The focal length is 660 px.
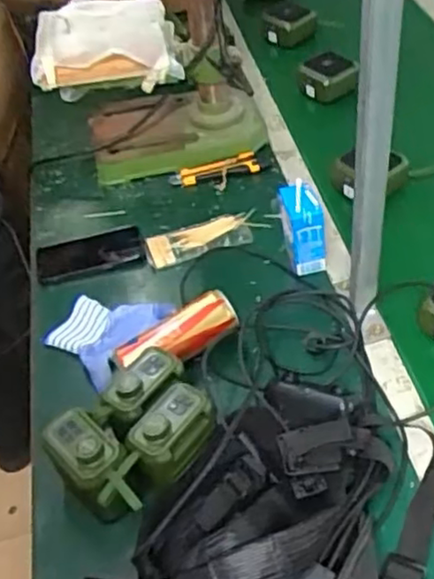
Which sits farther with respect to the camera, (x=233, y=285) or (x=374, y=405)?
(x=233, y=285)

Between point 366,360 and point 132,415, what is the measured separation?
0.282 metres

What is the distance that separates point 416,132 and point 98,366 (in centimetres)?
65.7

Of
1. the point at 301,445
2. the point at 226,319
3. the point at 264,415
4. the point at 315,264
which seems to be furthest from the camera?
the point at 315,264

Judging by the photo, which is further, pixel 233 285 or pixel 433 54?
pixel 433 54

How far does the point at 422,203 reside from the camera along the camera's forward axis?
39.56 inches

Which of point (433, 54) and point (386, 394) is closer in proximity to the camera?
point (386, 394)

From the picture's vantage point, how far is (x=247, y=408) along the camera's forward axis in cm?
69.9

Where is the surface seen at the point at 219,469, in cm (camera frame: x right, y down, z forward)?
(0.4, 17.9, 66.0)

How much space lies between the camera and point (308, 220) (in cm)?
82.8

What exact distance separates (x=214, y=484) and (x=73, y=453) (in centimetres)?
13.8

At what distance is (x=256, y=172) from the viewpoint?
1.063 meters

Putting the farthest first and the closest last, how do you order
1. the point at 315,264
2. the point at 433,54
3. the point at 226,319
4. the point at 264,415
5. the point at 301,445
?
1. the point at 433,54
2. the point at 315,264
3. the point at 226,319
4. the point at 264,415
5. the point at 301,445

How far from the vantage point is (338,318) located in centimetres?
82.2

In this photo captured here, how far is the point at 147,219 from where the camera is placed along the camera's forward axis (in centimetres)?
103.2

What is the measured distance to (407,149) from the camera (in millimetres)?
1075

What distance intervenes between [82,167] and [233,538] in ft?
2.368

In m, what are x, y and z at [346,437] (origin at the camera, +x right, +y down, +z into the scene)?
(0.120, 0.137, 0.600)

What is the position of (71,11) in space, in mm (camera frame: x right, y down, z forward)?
(-225, -437, 1063)

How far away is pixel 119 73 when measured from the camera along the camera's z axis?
97.0cm

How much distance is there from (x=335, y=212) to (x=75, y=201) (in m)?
0.416

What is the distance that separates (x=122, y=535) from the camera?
675 millimetres

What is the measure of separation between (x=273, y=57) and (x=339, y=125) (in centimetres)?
28.9
